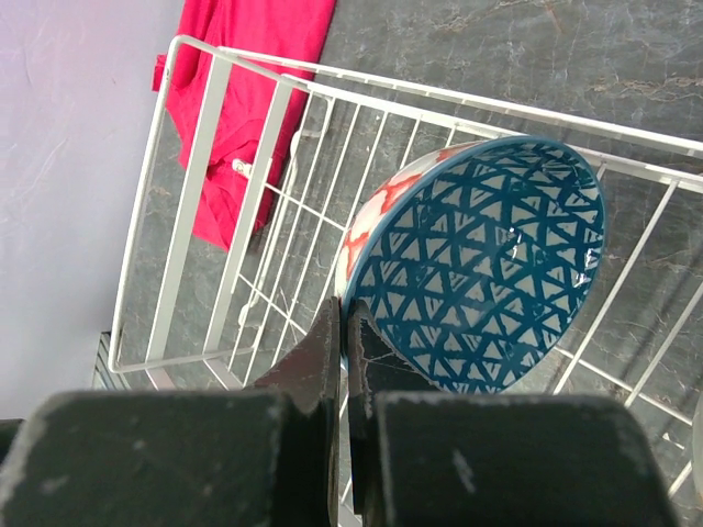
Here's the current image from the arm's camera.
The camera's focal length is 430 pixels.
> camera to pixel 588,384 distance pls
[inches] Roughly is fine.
9
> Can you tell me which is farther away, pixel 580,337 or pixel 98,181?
pixel 98,181
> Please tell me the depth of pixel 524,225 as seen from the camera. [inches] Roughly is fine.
8
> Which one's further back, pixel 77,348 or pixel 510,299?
pixel 77,348
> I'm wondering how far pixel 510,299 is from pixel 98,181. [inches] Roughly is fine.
26
